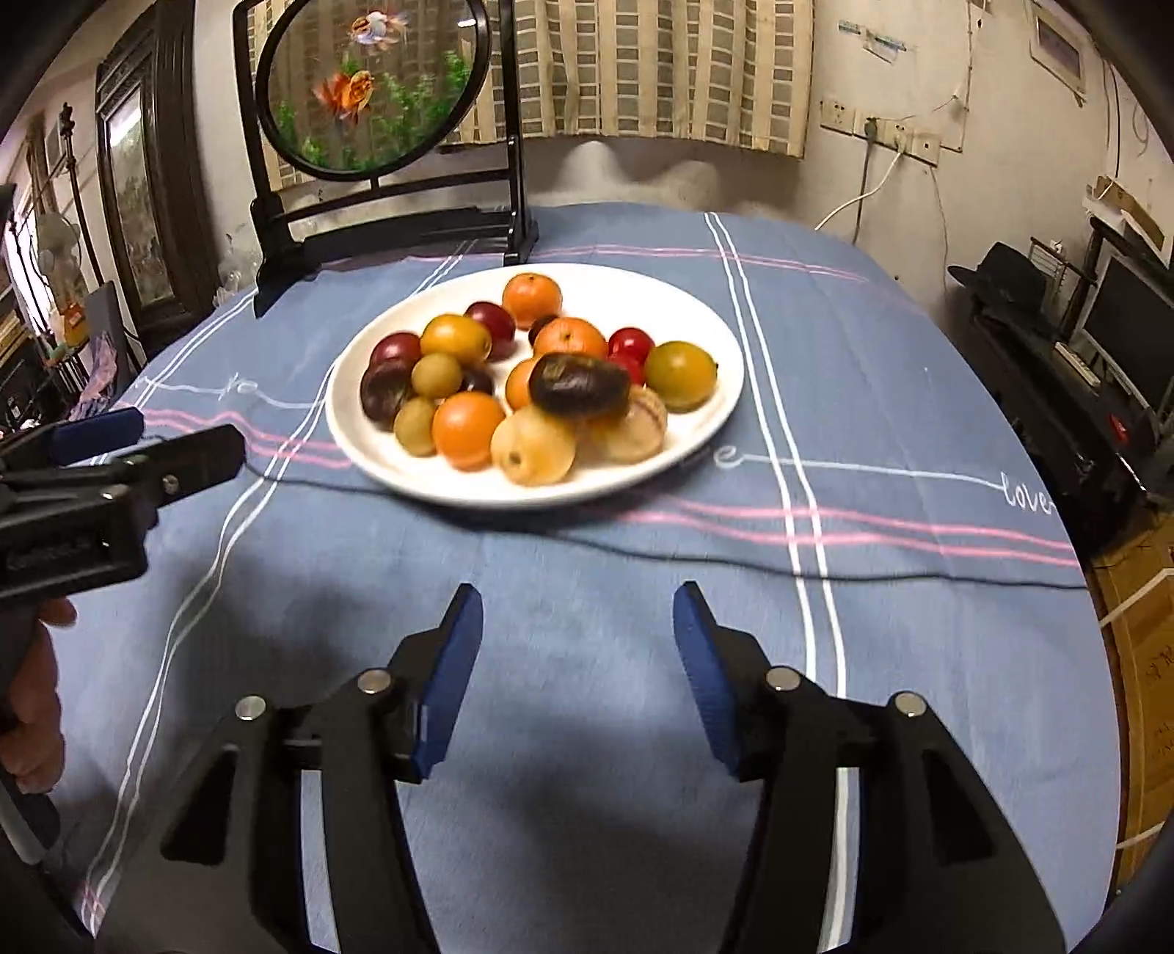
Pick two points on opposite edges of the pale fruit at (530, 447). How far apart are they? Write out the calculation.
Physical size ≈ 3.9 cm
Opposite edges: (496, 429), (570, 468)
Size in pixels = √((570 − 496)² + (468 − 429)²) = 84 px
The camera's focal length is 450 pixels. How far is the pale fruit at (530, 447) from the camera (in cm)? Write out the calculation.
Distance from the camera = focal length × physical size / size in pixels = 450 × 3.9 / 84 = 20.9 cm
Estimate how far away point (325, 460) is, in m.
0.244
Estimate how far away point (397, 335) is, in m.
0.252
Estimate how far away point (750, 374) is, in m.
0.275
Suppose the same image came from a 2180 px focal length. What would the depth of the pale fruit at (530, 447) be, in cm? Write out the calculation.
Distance from the camera = focal length × physical size / size in pixels = 2180 × 3.9 / 84 = 101.2 cm
